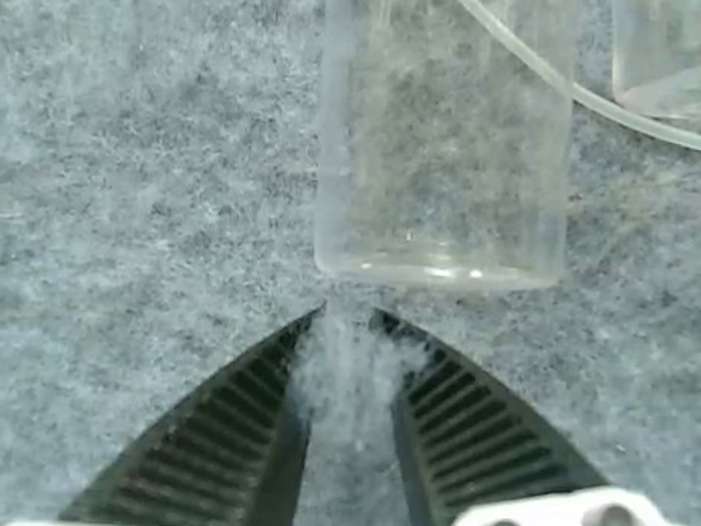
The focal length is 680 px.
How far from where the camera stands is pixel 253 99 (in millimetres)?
142

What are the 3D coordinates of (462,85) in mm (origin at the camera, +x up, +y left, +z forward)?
(36, -23, 138)

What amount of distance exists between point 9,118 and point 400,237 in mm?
87

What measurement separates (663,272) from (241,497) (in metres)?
0.092

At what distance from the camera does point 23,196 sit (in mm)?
145

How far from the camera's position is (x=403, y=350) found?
0.392ft

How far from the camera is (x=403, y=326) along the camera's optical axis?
12.3 centimetres

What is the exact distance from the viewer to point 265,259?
0.460 ft

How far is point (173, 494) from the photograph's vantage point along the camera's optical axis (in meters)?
0.090

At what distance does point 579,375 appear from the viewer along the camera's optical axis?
5.28 inches

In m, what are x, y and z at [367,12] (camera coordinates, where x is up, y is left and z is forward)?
(0.052, -0.003, 0.140)

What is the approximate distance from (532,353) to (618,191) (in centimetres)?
3.7

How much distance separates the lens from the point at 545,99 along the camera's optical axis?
13.6cm

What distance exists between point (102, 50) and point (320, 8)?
0.047 m

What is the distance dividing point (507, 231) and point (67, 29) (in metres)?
0.102

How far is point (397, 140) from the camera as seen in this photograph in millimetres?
139

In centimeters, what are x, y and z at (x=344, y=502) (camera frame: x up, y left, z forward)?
(-4.6, 0.1, 13.5)

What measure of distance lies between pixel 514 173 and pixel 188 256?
0.069 m
